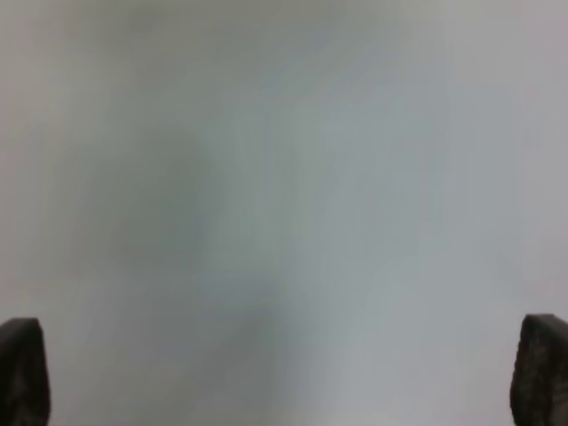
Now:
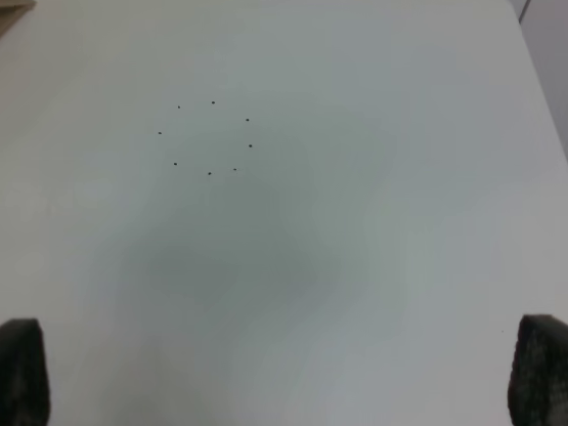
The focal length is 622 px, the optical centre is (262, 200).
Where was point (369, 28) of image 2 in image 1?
out of view
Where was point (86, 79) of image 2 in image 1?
out of view
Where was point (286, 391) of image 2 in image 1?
[271, 221]
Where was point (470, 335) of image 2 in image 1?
[488, 141]
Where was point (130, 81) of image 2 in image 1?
out of view
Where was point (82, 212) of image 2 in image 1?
[3, 2]
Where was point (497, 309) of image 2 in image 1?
[525, 107]
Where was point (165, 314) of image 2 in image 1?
[123, 136]
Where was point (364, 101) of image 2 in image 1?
out of view
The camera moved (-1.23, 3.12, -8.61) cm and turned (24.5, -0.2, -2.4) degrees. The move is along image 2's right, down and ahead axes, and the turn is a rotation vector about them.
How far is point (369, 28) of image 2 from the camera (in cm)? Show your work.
Match in image 1: out of view, so can't triangulate
Depth by eye ≈ 64.5 cm
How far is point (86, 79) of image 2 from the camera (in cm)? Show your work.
Match in image 1: out of view, so can't triangulate
Depth by eye ≈ 56.0 cm
